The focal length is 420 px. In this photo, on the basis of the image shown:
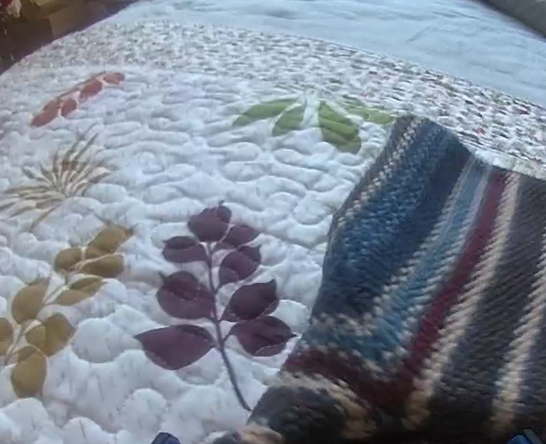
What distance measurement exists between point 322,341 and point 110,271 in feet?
0.363

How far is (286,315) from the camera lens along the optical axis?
6.83 inches

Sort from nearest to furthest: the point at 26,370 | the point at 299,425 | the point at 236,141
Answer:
the point at 299,425, the point at 26,370, the point at 236,141

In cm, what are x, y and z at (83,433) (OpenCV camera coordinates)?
(-7.5, 7.3, 13.0)

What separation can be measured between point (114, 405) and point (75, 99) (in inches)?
11.97

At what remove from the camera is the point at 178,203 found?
22.3cm

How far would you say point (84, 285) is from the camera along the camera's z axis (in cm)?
18.0

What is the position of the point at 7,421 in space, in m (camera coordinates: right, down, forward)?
(-0.113, 0.070, 0.129)

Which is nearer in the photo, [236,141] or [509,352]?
[509,352]

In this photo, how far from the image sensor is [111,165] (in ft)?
0.838

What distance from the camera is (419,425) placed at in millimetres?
116

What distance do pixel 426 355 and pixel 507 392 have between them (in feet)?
0.106

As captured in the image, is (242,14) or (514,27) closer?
(242,14)

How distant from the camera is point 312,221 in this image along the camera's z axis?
0.216 metres

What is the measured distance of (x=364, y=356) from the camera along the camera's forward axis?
124mm

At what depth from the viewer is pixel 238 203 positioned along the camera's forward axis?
224 millimetres

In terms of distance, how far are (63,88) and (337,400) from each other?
0.400 metres

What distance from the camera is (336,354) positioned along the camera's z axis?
0.126 metres

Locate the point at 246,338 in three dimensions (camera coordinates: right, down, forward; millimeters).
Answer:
(-11, 47, 164)

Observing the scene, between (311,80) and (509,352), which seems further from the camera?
(311,80)

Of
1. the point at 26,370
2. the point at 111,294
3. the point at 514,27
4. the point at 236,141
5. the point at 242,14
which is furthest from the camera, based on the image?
the point at 514,27

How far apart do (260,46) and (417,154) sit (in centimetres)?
30.0

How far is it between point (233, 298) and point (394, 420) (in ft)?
0.287
